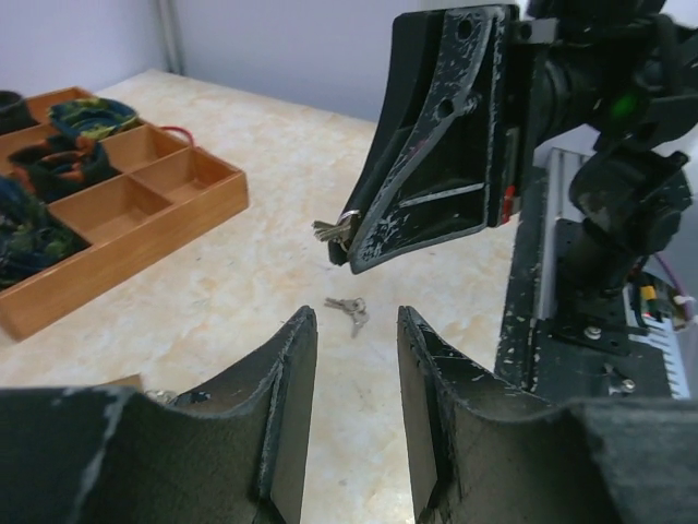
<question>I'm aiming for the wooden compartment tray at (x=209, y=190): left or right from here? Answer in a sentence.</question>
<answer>Aligning the TCP with the wooden compartment tray at (x=209, y=190) requires a shift to the left.</answer>
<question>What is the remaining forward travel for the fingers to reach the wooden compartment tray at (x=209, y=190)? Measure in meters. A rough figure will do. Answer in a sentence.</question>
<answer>Along the gripper's pointing direction, the wooden compartment tray at (x=209, y=190) lies ahead of the fingertips by 0.26 meters.</answer>
